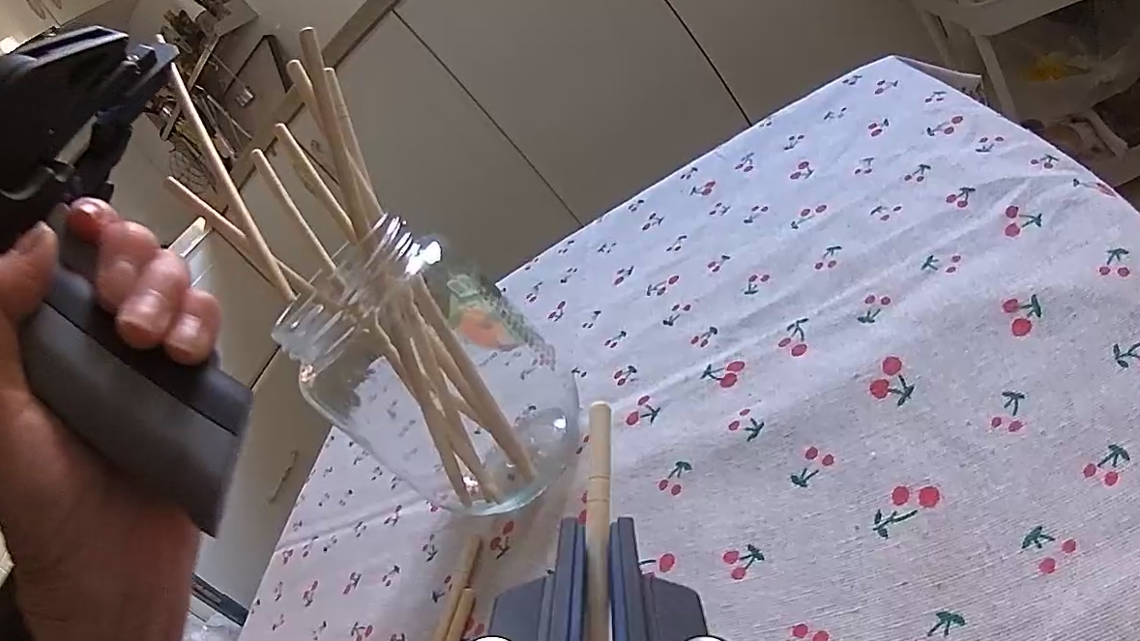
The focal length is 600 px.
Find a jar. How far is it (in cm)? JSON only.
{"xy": [387, 324], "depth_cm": 19.2}
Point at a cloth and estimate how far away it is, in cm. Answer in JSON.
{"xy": [945, 428], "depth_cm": 14.1}
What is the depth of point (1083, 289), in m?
0.13
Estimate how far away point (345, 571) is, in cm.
30.1
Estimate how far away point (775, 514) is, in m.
0.16
